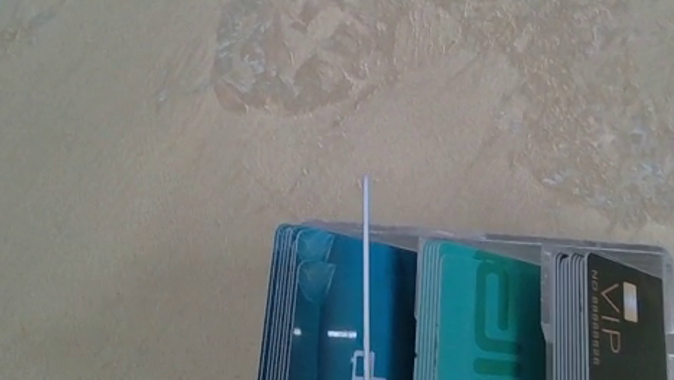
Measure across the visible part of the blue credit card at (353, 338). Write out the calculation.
Actual size ~ 3.9 cm
Edge pixels: (264, 329), (413, 344)
Size in pixels = sqrt((413 - 264)**2 + (344 - 329)**2) = 150 px
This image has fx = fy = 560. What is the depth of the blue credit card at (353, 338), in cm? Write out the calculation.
Depth = focal length * actual size / size in pixels = 560 * 3.9 / 150 = 14.6 cm
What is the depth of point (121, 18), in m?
0.266
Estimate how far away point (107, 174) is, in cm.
24.5
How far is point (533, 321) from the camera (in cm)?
16.2
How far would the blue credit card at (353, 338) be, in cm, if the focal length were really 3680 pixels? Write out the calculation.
Depth = focal length * actual size / size in pixels = 3680 * 3.9 / 150 = 95.7 cm
